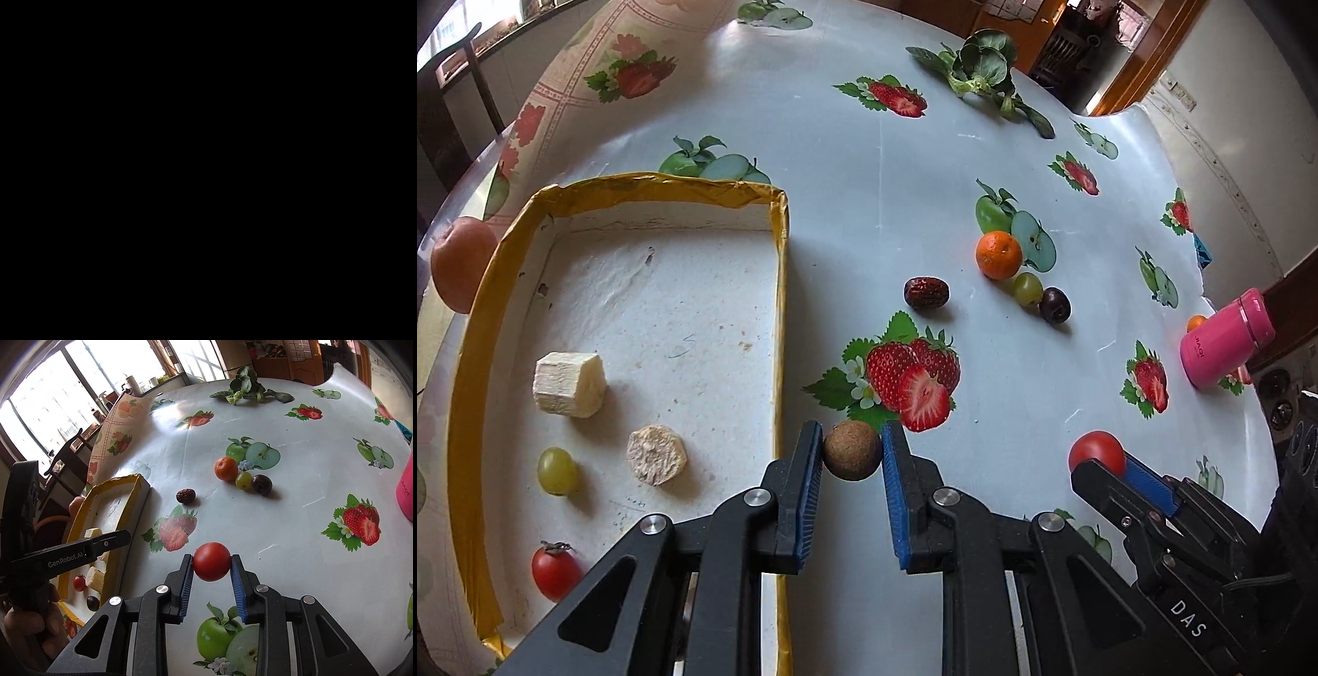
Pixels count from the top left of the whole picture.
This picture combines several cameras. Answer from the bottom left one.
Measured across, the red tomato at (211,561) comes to 0.028 meters.
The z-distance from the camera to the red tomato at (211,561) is 0.108 meters.
